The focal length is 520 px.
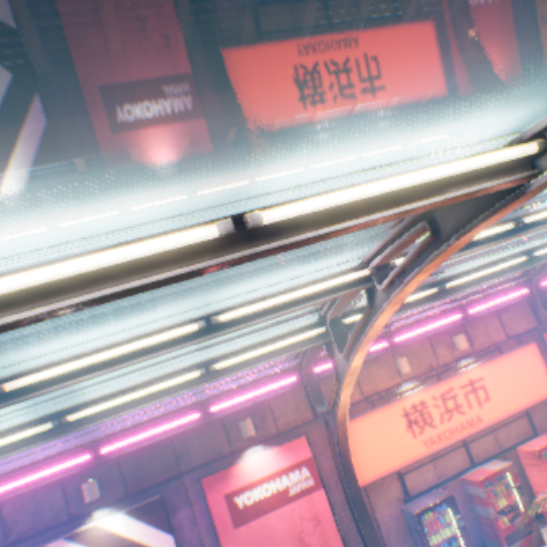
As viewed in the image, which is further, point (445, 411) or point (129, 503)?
point (445, 411)

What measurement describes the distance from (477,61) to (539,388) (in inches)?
437

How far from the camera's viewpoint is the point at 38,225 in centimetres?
1908

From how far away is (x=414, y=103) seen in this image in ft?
72.4

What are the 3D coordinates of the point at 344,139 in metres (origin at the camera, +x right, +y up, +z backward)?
(3.00, 5.53, -21.04)

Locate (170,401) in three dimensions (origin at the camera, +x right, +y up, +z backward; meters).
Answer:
(-2.39, -3.05, -13.00)

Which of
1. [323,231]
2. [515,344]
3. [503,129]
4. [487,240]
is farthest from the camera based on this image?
[503,129]

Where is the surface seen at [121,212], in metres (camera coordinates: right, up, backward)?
(-5.42, 2.27, -19.88)

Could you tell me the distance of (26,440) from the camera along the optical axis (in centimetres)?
871

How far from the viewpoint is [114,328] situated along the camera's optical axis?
110 ft

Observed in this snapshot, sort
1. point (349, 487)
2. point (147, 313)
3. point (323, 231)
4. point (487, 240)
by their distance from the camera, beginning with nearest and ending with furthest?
1. point (323, 231)
2. point (487, 240)
3. point (349, 487)
4. point (147, 313)

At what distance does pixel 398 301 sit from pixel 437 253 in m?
1.69

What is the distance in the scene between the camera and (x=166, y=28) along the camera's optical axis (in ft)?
45.7

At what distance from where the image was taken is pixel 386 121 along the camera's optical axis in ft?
70.9

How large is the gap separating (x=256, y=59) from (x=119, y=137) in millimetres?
4455

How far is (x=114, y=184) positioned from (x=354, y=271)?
45.7 ft

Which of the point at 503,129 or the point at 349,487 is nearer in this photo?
the point at 349,487

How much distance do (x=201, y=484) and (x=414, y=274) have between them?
29.3ft

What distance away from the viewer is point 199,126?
15.9 meters

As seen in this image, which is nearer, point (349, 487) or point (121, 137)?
point (349, 487)

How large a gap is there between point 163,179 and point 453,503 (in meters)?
14.1

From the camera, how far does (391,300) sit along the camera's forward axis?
21.9 feet

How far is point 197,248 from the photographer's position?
319 cm
